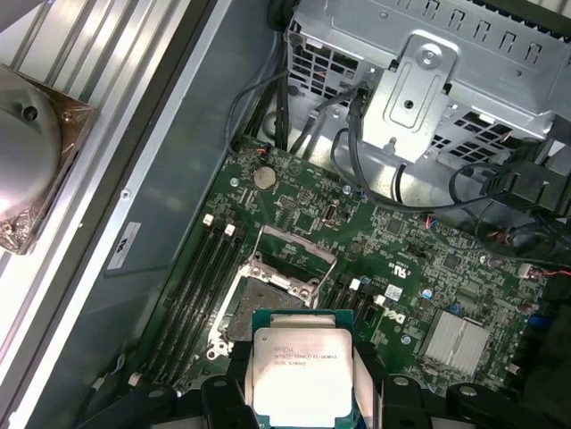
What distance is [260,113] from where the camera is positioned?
13.23 inches

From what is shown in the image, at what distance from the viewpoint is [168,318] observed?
1.012 feet

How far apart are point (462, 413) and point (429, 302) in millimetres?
219

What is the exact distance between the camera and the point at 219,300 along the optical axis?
311 mm

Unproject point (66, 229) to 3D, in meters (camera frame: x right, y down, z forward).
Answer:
(-0.210, 0.010, 0.340)

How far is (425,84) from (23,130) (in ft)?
1.061

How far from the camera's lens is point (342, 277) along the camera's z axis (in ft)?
0.960

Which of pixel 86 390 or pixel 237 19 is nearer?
pixel 237 19

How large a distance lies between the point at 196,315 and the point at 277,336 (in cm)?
17.5

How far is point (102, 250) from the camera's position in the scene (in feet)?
0.550

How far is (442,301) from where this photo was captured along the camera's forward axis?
0.308 meters

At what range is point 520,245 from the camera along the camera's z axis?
310 millimetres

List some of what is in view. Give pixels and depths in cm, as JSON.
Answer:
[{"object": "cpu cover", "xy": [299, 244], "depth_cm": 31.4}]

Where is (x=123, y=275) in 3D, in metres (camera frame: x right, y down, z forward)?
(-0.102, 0.036, 0.224)

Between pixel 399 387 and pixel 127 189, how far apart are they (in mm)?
143

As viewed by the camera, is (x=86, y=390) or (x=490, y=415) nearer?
(x=490, y=415)

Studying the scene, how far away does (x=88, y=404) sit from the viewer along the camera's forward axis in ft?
0.848

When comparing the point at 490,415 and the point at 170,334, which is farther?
the point at 170,334
